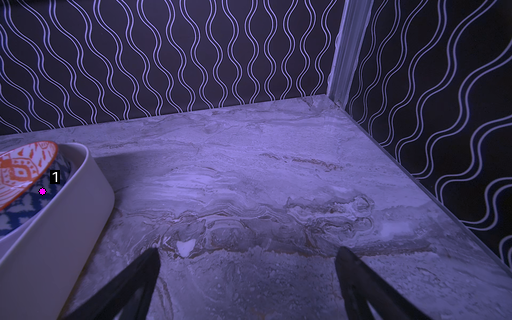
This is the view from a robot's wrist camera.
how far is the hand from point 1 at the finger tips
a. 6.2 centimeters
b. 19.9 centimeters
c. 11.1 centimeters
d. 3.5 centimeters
b
